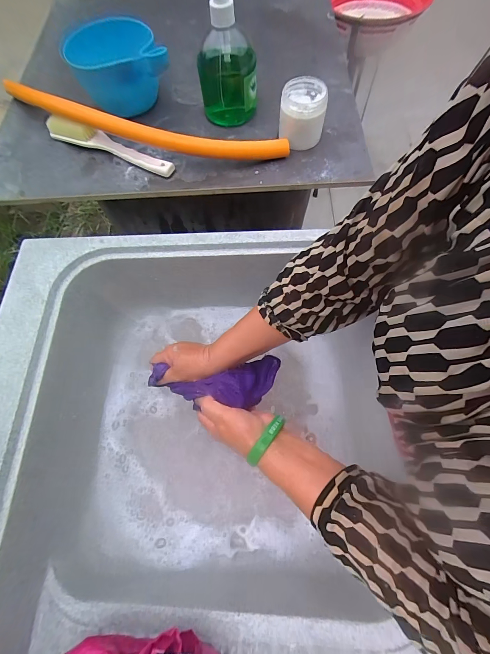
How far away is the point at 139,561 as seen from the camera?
431 millimetres

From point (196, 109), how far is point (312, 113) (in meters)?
0.21

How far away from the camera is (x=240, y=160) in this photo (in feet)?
1.39

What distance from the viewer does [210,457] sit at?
494mm

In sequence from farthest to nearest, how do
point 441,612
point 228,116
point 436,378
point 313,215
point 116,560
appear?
point 313,215
point 228,116
point 116,560
point 441,612
point 436,378

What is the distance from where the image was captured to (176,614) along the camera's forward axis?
0.34 metres

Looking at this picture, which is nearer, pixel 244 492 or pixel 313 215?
pixel 244 492

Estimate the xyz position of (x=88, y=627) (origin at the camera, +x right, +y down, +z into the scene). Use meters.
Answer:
(-0.184, 0.354, 0.343)

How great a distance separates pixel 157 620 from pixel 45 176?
0.62 metres

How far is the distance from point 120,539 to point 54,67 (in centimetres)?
90.9

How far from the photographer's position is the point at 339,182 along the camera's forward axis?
421 millimetres

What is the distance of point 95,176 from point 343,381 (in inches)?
20.71

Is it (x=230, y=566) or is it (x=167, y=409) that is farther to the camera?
(x=167, y=409)

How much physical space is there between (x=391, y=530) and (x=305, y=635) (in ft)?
0.56

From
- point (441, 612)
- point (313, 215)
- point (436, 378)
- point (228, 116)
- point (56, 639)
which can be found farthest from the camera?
point (313, 215)

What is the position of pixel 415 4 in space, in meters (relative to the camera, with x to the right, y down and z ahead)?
(0.713, -1.350, 1.219)

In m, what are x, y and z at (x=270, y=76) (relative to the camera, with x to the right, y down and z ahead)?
(0.052, -0.504, 0.585)

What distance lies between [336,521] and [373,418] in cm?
27.0

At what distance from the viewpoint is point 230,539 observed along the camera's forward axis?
44.1 cm

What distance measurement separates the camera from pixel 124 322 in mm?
577

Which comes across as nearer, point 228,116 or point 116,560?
point 116,560

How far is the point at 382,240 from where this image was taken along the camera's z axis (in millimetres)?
235

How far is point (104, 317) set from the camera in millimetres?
560
